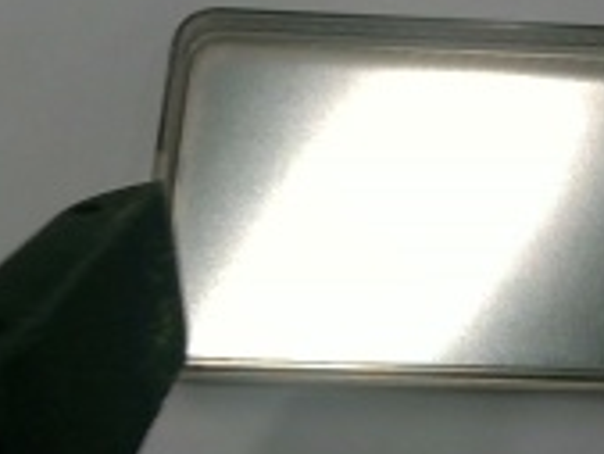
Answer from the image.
Prompt: Along the viewing direction, how far away is the phone case at (541, 205)?
Response: 16.2 centimetres

Prompt: What's the camera's distance to the spot at (398, 80)?
Response: 17.7 centimetres

Prompt: Where along the depth axis is the spot at (334, 1), counting from the camera?
Response: 18.6 centimetres

Prompt: Need the closer of the spot at (194, 134) and the spot at (455, 380) to the camera.
Response: the spot at (455, 380)

Prompt: From the camera, how far is the spot at (598, 91)?
Response: 17.1 centimetres

Prompt: How far is the spot at (273, 87) from me, looking through this camera?
Response: 17.9 centimetres

